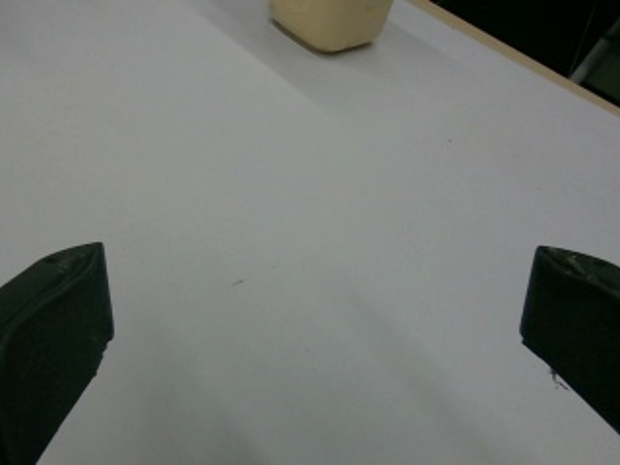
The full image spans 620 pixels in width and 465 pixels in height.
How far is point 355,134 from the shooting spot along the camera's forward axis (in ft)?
0.920

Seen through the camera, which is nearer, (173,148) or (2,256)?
(2,256)

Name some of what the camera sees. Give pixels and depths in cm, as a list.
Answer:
- cup [332, 22]: 31.7 cm

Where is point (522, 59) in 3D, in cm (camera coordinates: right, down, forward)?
(23.9, -19.6, 49.2)

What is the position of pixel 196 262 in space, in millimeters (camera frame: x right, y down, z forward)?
(-51, 14, 187)

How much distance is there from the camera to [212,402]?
0.151 m

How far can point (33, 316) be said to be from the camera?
2.33 inches

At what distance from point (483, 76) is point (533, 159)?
0.113m

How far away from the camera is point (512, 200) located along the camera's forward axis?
0.274m

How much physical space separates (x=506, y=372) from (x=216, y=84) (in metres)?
0.239

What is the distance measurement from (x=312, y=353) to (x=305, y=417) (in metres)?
0.026

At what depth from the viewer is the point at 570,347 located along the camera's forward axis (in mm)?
81

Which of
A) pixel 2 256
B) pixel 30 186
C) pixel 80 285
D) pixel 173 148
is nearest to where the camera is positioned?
pixel 80 285

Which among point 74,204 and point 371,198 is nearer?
point 74,204

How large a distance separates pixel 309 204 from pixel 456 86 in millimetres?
210

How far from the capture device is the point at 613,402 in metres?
0.075

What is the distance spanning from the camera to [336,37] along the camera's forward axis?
32.7 cm

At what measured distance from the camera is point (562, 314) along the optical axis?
82 mm
